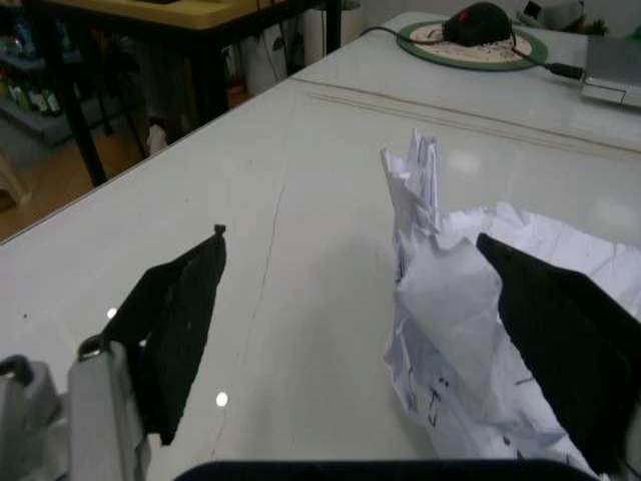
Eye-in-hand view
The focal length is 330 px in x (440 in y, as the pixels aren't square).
Prompt: I want the one farther from the camera, the point at (66, 159) or the point at (381, 251). Answer in a sentence.
Response: That's the point at (66, 159).

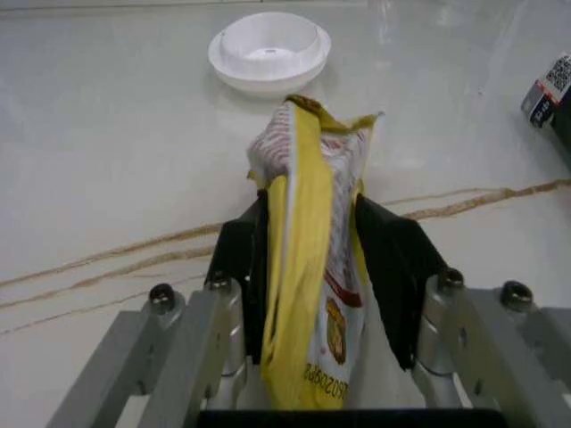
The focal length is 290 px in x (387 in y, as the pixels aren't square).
Prompt: I want the one farther from the camera, the point at (202, 186) or the point at (219, 130). Answer in a sentence.
Response: That's the point at (219, 130).

